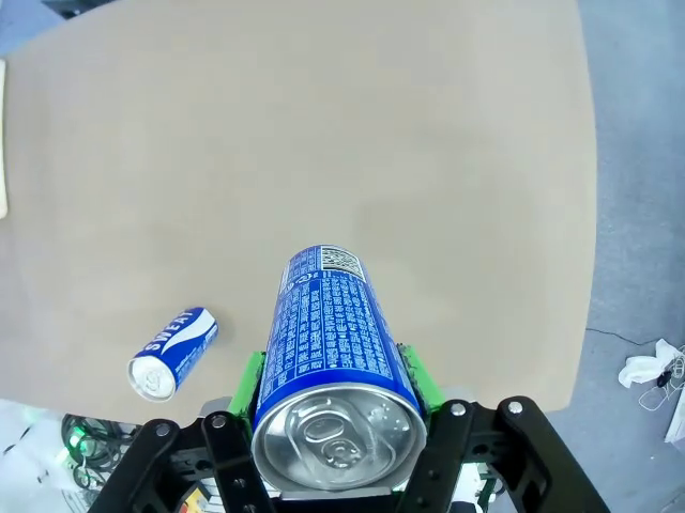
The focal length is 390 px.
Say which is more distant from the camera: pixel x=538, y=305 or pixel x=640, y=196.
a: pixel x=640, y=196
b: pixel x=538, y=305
a
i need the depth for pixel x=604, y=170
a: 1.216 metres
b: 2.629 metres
a
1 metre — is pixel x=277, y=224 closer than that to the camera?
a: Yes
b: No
a
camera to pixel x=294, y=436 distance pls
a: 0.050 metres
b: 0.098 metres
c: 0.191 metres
b
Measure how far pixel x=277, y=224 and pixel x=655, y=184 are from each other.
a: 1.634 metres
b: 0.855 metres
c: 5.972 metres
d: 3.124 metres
a
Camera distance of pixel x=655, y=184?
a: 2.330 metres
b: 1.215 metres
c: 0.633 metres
b
